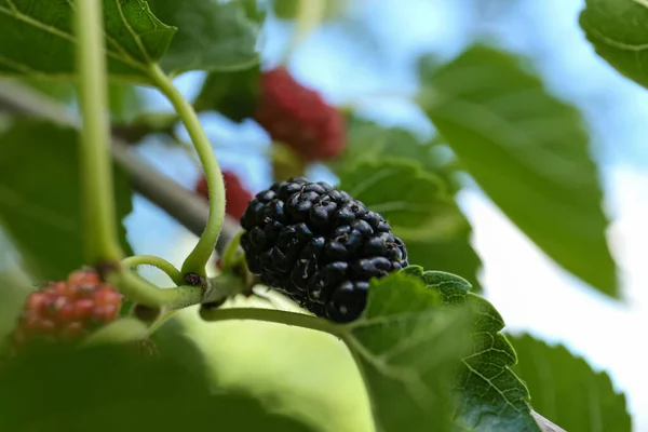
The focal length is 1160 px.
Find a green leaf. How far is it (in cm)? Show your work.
Position in the image: (525, 156)
Edges: (454, 61), (618, 294)
Size in the image = sqrt((618 - 454)^2 + (294 - 61)^2) = 285 px
Physical size ≈ 6.4 cm
Depth = focal length * physical size / size in the image = 1160 * 6.4 / 285 = 26.0 cm
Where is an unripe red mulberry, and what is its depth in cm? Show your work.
Position in the image: (68, 309)
Edges: (14, 333), (117, 291)
Size in the image = sqrt((117 - 14)^2 + (333 - 291)^2) = 111 px
Physical size ≈ 1.2 cm
Depth = focal length * physical size / size in the image = 1160 * 1.2 / 111 = 12.5 cm
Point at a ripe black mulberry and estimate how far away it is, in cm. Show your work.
Position in the image: (319, 246)
Edges: (245, 212), (381, 277)
Size in the image = sqrt((381 - 245)^2 + (277 - 212)^2) = 151 px
Physical size ≈ 1.9 cm
Depth = focal length * physical size / size in the image = 1160 * 1.9 / 151 = 14.6 cm
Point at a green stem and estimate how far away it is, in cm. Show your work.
Position in the image: (207, 169)
Edges: (156, 65), (205, 274)
Size in the image = sqrt((205 - 156)^2 + (274 - 65)^2) = 215 px
Physical size ≈ 2.7 cm
Depth = focal length * physical size / size in the image = 1160 * 2.7 / 215 = 14.6 cm
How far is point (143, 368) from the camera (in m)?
0.113
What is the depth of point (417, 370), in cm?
11.6
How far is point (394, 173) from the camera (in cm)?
17.3
